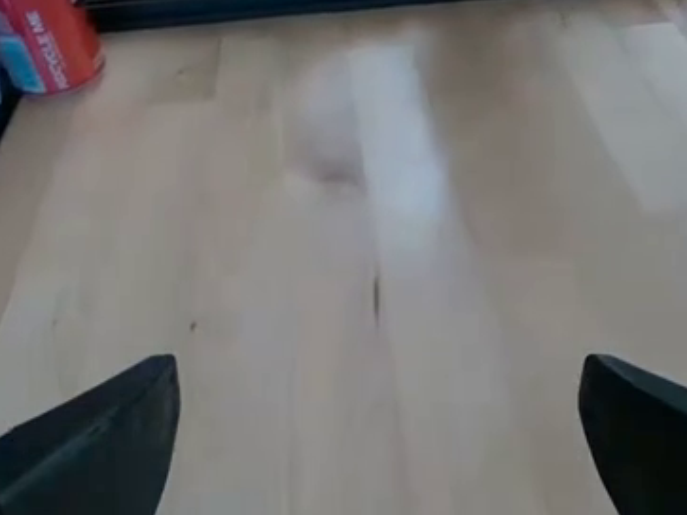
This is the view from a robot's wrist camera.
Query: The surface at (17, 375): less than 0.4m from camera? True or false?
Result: True
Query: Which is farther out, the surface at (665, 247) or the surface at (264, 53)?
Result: The surface at (264, 53) is farther.
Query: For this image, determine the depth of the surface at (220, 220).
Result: The depth is 0.339m.
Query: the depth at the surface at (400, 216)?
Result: 0.334m or so.
